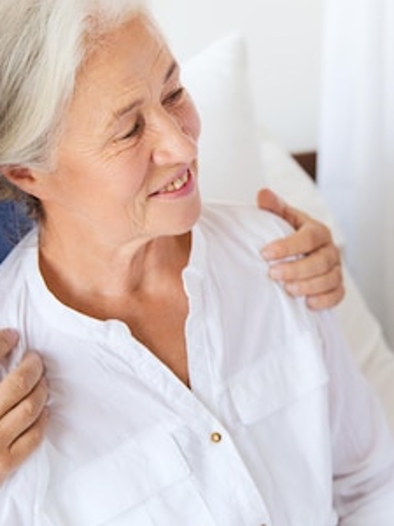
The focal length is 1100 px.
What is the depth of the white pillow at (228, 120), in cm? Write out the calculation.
Endpoints: (219, 39), (243, 206)
True size ≈ 25.8 cm
Size in pixels = √((243 − 219)² + (206 − 39)²) = 169 px
Distance = focal length × true size ÷ size in pixels = 1100 × 25.8 ÷ 169 = 167.9 cm
